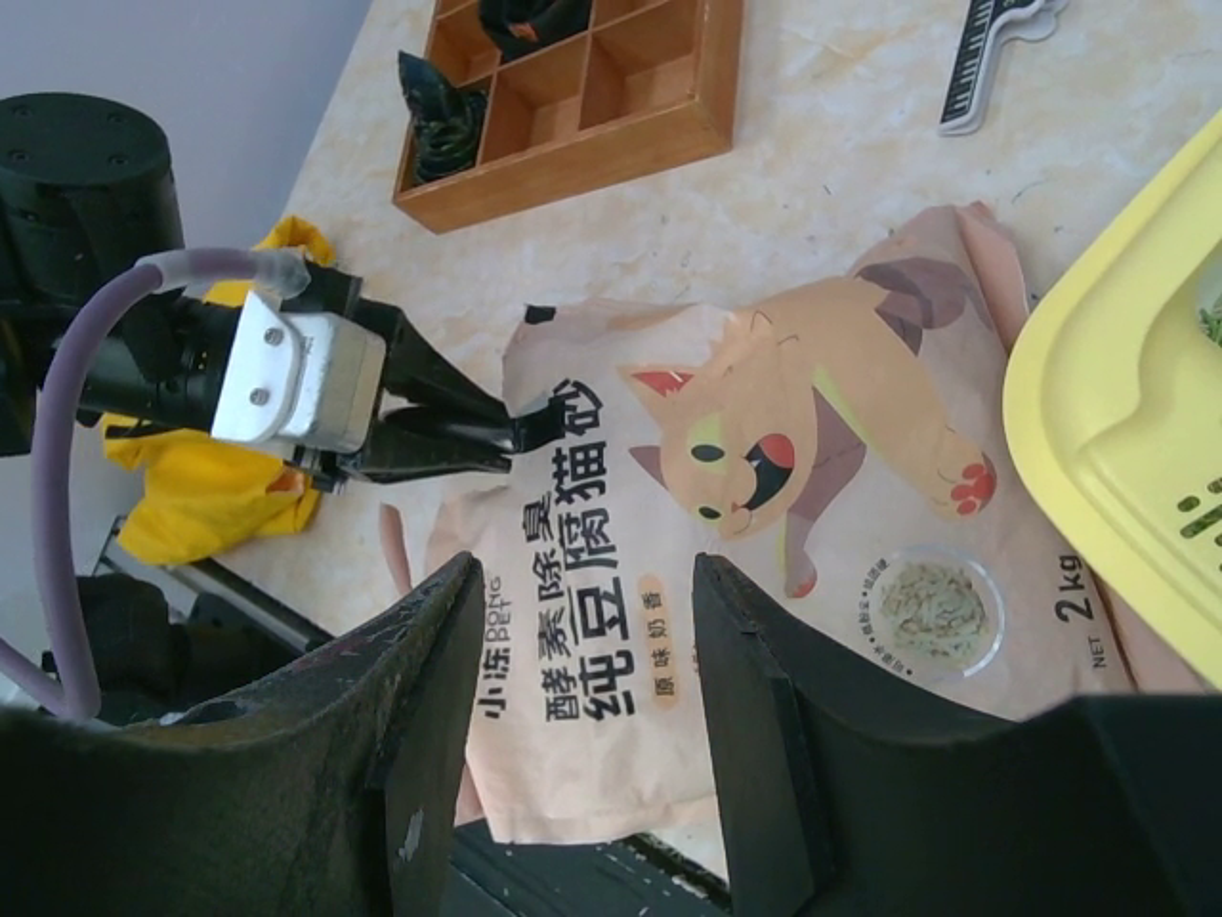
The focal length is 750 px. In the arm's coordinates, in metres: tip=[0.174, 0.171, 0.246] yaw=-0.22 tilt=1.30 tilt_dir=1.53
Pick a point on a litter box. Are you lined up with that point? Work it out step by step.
Litter box: pixel (1114, 381)
Where the gripper would land, going straight down: (878, 674)
Error right in the image ≈ 0.105 m
Error up in the image ≈ 0.073 m
Image right, in the arm's axes = (cos(yaw), sin(yaw)) = (cos(-0.22), sin(-0.22)) = (0.976, -0.218)
Image up, in the arm's axes = (-sin(yaw), cos(yaw)) = (0.218, 0.976)
Move = error right × image right + error up × image up = 0.105 × (0.976, -0.218) + 0.073 × (0.218, 0.976) = (0.118, 0.048) m
Target = tip + move = (0.174, 0.171) + (0.118, 0.048) = (0.292, 0.219) m
Distance to move = √(0.118² + 0.048²) = 0.127 m
Lined up (within 0.02 m)? 0.127 ≥ 0.02, so no
